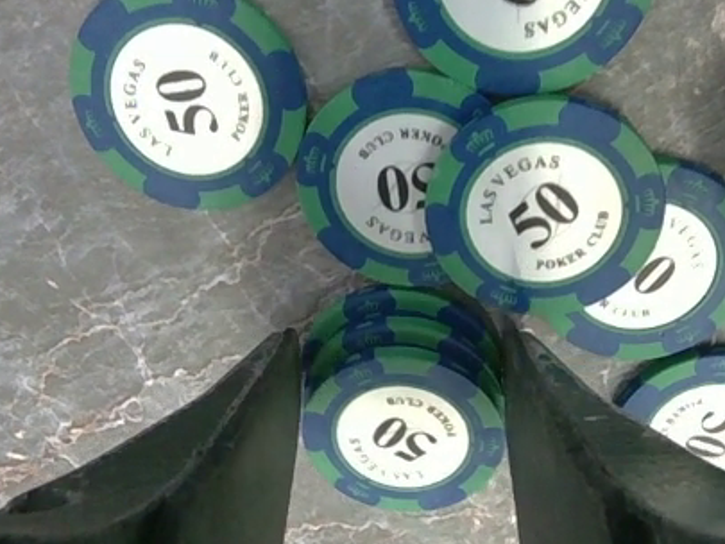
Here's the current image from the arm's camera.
Estimate depth: pixel (67,11).
a) 0.059 m
b) 0.027 m
c) 0.128 m
c)
What depth does the camera see pixel (185,129) at?
a) 0.189 m
b) 0.133 m
b)
How far from the camera would you say pixel (469,340) is?
a) 0.142 m
b) 0.080 m
c) 0.252 m
d) 0.446 m
a)
Need depth of pixel (432,382) from the camera.
a) 0.142 m
b) 0.615 m
c) 0.295 m
d) 1.282 m
a)
Distance from camera: which is greater, pixel (686,407) or pixel (505,17)?
a) pixel (505,17)
b) pixel (686,407)
b)
